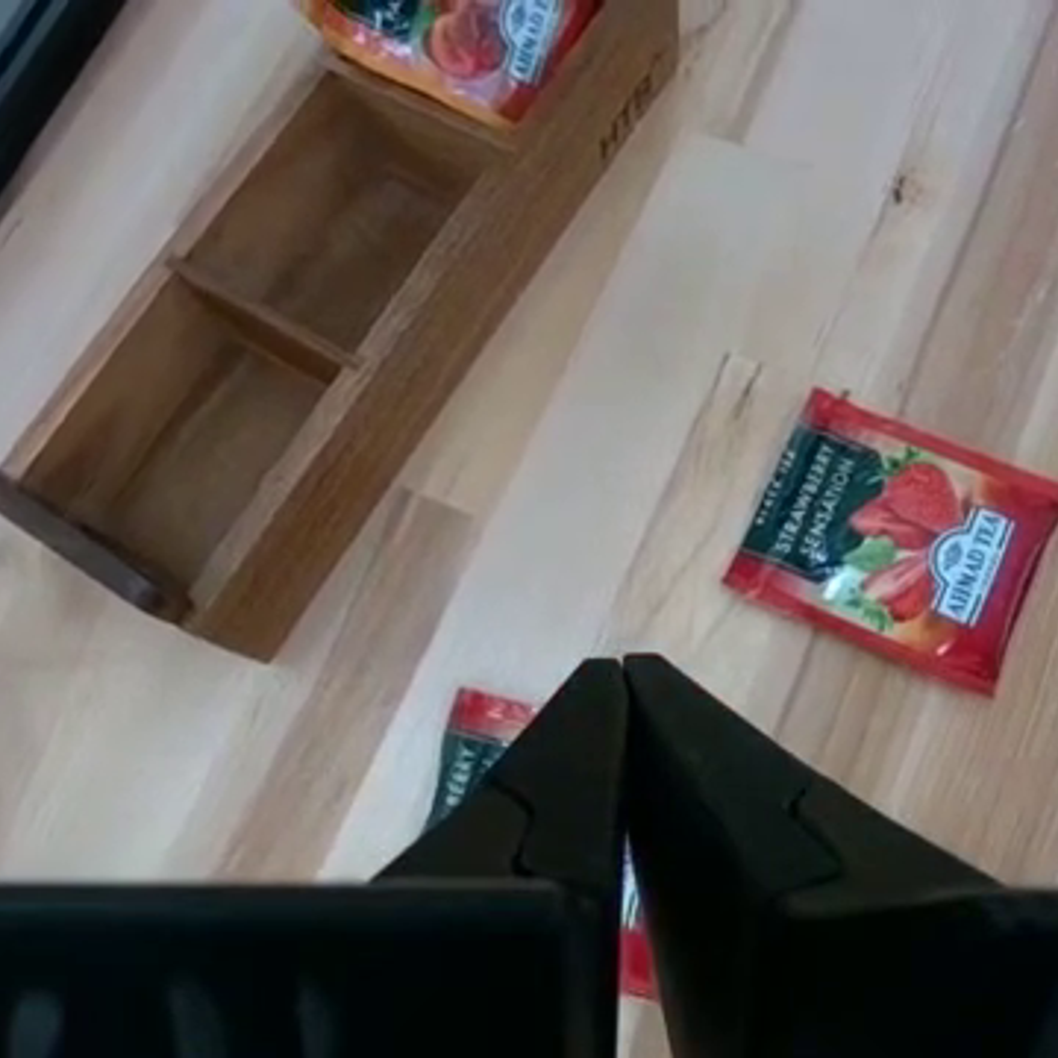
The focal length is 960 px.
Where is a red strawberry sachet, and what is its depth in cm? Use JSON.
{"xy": [903, 527], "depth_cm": 26.4}
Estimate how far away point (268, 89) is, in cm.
34.6
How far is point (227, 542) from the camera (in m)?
0.245
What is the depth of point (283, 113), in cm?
28.0
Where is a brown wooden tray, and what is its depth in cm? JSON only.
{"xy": [198, 471], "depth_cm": 29.9}
